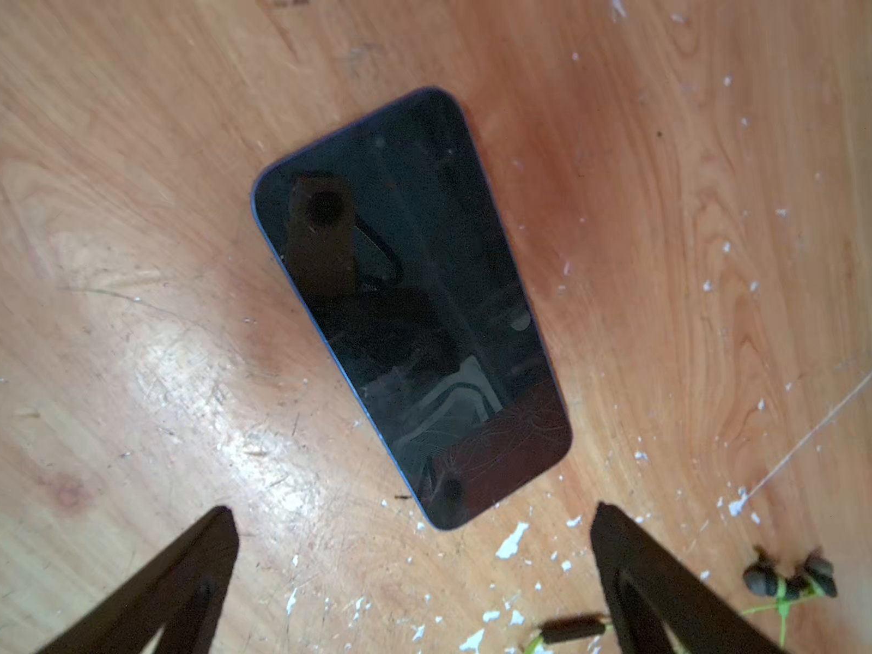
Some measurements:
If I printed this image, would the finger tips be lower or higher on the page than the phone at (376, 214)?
lower
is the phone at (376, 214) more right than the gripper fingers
no
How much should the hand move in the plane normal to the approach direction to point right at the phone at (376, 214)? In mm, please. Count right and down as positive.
[-11, -62]
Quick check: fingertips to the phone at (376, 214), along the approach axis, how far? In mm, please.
60
